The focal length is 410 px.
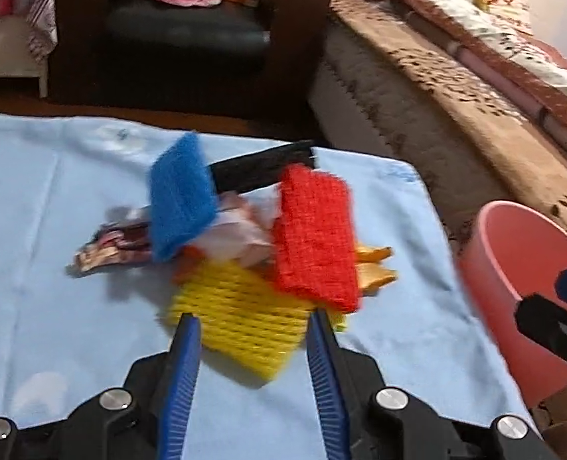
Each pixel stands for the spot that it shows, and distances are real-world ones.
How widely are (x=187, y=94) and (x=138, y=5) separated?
363mm

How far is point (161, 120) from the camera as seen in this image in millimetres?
1319

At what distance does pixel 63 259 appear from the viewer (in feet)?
0.87

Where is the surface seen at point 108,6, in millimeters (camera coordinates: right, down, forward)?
(-551, -718, 1080)

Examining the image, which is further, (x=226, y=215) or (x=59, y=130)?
(x=59, y=130)

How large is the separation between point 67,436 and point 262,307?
19.0 centimetres

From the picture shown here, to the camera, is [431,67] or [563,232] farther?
[431,67]

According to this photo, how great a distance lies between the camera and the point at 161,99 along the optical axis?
1.32 m

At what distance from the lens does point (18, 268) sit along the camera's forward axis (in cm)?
24.6

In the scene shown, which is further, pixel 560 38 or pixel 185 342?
pixel 560 38

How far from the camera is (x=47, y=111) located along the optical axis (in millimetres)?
1212

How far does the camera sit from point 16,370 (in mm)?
196

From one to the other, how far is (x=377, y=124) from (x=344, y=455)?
40.78 inches

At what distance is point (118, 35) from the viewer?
1.11 meters

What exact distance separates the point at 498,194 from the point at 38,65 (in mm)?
1446

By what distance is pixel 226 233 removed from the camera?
0.25 m

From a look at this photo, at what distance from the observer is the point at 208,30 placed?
119.0 centimetres

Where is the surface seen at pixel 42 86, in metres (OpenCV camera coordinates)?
(-0.874, -0.525, 1.235)

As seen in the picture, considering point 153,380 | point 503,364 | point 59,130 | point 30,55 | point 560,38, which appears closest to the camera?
point 153,380

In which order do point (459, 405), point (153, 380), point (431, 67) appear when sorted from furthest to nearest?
point (431, 67)
point (459, 405)
point (153, 380)

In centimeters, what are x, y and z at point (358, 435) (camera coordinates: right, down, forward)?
(1.5, 4.0, 7.2)

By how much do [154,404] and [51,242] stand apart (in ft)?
0.81

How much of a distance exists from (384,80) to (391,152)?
20.1 centimetres
